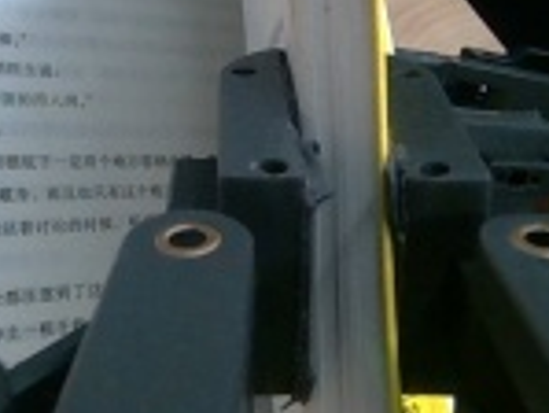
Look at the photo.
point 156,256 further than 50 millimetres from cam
Yep.

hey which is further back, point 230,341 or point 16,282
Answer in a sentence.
Point 16,282 is more distant.

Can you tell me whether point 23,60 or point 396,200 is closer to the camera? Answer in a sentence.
Point 396,200 is closer.

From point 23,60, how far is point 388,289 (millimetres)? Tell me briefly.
roughly 115 millimetres

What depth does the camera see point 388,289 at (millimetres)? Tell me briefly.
87 millimetres or so.

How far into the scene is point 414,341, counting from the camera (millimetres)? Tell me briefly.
Somewhere near 88 millimetres.

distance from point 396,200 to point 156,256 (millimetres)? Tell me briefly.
About 26 millimetres apart.

